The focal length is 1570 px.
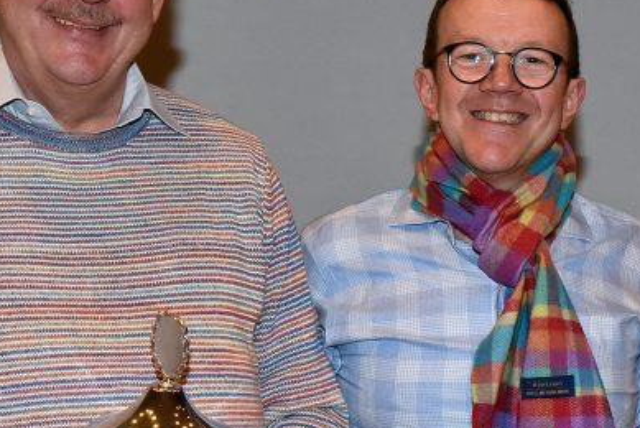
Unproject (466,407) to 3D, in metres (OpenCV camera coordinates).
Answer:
(0.21, 0.28, 2.22)

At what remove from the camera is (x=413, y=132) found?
146 inches

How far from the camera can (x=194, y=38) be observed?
3.73 m

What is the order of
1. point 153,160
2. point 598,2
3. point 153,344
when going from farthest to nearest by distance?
point 598,2, point 153,160, point 153,344

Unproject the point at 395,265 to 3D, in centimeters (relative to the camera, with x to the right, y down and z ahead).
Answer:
(11, 8, 230)

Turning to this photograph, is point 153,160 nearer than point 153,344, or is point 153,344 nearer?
point 153,344

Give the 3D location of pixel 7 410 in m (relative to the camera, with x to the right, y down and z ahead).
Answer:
(-0.37, 0.24, 1.91)

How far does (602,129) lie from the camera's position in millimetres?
3732

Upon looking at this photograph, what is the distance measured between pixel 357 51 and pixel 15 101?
1765 mm

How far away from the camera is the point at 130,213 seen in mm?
2035

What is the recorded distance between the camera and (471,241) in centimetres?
227

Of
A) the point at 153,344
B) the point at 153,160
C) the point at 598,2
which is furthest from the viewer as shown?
the point at 598,2

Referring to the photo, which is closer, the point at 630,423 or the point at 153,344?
the point at 153,344

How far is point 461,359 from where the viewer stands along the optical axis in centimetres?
223

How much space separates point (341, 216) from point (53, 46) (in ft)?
1.84

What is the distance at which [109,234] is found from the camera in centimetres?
201

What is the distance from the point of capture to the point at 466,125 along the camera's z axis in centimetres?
227

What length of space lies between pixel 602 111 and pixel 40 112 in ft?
6.49

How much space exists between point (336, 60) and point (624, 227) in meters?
1.44

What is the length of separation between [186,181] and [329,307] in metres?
0.34

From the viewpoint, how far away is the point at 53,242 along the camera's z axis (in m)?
1.98

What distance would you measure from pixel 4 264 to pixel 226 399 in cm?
33

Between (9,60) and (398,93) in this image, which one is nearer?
(9,60)
